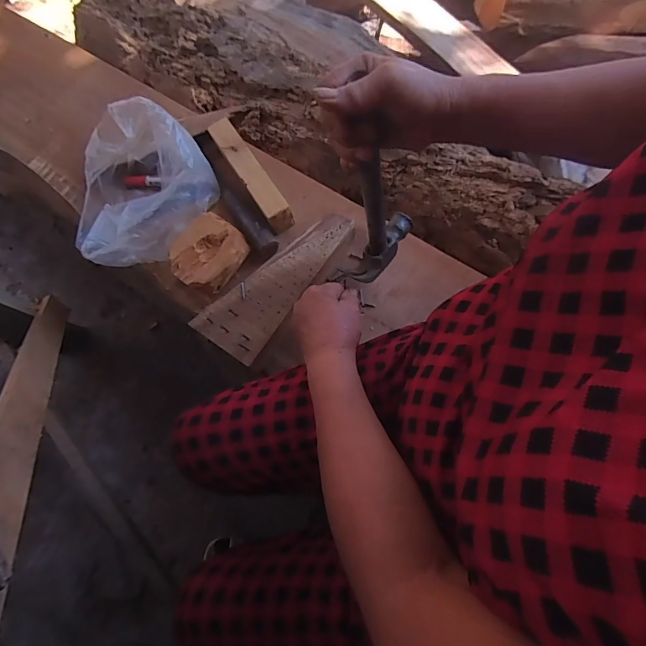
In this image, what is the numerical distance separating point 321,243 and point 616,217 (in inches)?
15.16

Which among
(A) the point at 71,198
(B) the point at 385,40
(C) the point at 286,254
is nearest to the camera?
(C) the point at 286,254

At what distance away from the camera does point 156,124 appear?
22.65 inches

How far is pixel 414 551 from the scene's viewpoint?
232mm

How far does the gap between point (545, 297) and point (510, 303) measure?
0.059 ft

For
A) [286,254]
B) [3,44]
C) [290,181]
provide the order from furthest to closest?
[3,44]
[290,181]
[286,254]

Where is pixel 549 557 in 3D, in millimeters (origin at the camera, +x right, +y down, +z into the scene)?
(77, 79, 140)

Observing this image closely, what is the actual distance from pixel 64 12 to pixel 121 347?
0.997m

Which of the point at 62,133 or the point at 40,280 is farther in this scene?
the point at 40,280

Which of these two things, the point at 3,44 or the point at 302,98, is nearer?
the point at 302,98

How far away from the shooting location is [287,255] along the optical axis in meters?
0.558

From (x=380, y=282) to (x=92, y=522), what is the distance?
0.771 meters

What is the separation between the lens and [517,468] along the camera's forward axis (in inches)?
6.47

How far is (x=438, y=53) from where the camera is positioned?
2.662ft

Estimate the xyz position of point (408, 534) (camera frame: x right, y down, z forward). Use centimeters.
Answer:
(5.0, 12.4, 24.3)

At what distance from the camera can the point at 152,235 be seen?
0.572 m

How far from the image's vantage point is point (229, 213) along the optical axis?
61.6 cm

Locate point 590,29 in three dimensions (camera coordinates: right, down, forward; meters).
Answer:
(0.593, -0.649, 0.917)

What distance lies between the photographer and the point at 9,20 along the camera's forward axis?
865mm

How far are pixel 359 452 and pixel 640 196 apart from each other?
0.723ft

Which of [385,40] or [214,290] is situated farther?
[385,40]

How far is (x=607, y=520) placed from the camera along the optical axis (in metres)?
0.128

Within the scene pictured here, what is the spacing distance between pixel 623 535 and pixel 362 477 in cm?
17.1
